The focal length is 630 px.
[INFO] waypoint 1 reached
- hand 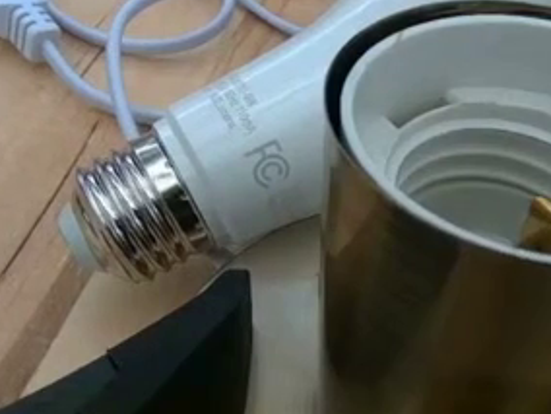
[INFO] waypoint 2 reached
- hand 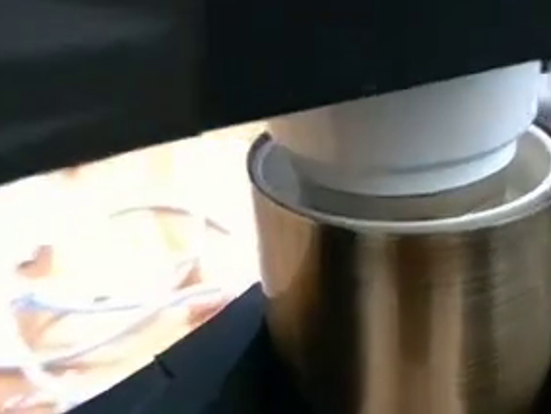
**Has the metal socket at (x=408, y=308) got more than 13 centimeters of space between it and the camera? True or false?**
false

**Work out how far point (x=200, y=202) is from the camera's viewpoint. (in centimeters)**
37.6

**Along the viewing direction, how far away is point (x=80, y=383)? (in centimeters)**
25.4

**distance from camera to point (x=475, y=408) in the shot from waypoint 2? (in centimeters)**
7.4

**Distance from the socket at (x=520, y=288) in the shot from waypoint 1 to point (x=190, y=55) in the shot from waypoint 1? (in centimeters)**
16.4

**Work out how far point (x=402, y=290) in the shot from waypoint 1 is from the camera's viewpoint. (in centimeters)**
6.6

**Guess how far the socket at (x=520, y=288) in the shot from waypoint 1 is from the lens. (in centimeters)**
5.7

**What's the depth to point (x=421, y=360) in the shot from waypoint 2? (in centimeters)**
7.0

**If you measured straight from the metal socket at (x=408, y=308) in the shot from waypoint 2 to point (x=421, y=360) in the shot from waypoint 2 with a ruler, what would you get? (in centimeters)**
0.7

